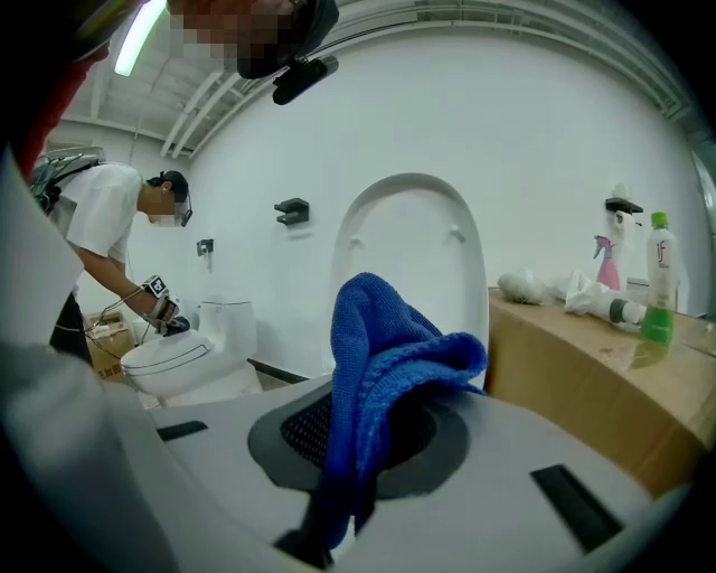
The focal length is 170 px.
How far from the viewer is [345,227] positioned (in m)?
0.464

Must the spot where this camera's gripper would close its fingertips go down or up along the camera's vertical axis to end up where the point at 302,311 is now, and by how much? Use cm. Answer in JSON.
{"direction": "down", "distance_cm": 7.4}

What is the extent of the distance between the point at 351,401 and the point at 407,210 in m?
0.436

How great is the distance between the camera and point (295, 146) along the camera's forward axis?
2.849 feet

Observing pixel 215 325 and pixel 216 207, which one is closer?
pixel 215 325

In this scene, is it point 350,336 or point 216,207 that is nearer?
point 350,336

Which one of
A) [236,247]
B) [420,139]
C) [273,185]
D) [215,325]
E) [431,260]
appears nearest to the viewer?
[431,260]

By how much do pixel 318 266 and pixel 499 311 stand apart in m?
0.788

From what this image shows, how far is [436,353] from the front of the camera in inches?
3.22

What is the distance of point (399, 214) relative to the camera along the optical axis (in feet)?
1.353

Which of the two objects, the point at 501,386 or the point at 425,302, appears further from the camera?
the point at 425,302

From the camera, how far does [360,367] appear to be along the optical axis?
78mm

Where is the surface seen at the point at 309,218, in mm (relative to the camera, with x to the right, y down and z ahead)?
(-281, -388, 865)

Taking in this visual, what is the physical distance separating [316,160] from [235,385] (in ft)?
4.505

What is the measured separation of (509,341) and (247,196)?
5.299 ft

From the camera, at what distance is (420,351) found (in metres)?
0.081

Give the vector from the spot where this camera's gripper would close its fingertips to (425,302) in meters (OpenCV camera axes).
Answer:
(0.158, -0.022, 0.271)

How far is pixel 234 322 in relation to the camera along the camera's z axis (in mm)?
767

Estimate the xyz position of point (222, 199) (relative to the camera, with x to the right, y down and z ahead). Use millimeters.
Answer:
(-1310, -850, 1220)

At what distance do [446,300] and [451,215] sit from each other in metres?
0.198

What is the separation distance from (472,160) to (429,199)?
1.647 feet

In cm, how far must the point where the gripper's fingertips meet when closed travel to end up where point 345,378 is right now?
3.4

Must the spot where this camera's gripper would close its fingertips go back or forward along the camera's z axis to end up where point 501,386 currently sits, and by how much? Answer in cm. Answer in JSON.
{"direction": "forward", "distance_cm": 10.3}

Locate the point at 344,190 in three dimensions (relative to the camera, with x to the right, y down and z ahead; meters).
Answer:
(-0.083, -0.497, 0.777)

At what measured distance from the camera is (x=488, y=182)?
21.41 inches

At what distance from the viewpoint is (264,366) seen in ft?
3.584

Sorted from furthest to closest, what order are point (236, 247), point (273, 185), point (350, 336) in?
point (236, 247), point (273, 185), point (350, 336)
